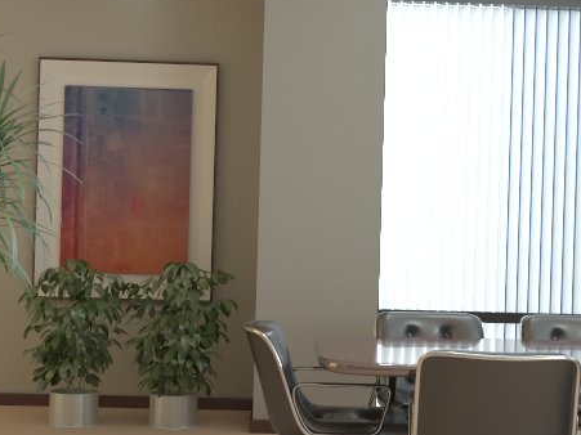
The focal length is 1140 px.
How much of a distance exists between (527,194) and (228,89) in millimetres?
2304

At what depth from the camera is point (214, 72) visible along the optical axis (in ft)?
27.1

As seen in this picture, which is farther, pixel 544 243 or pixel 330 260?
pixel 544 243

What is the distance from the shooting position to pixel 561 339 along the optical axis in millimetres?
6689

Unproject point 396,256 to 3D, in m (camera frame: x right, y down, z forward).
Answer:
(0.76, 0.28, 8.13)

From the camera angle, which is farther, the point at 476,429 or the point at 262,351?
the point at 262,351

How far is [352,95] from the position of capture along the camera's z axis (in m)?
7.40

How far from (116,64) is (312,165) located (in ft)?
5.96

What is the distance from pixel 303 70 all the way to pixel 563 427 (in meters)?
3.54

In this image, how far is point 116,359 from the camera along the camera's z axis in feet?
27.2

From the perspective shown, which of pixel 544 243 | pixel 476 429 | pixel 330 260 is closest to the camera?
pixel 476 429

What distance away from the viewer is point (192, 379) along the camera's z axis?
739 centimetres

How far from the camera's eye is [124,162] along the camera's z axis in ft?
27.1

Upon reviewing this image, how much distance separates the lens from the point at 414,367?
192 inches

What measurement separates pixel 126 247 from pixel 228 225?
2.46ft

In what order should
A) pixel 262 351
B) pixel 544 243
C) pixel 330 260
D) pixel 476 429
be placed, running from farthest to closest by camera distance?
1. pixel 544 243
2. pixel 330 260
3. pixel 262 351
4. pixel 476 429

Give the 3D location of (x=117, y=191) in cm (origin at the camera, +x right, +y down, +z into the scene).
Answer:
(-124, -19, 826)

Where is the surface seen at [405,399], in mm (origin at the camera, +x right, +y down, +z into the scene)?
(615, 978, 6055)

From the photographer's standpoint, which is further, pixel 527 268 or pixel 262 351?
pixel 527 268

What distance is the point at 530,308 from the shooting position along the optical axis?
8.14 m

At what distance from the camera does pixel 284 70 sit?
7.40m

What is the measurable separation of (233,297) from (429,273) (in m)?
1.43

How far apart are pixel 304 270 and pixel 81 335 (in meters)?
1.48
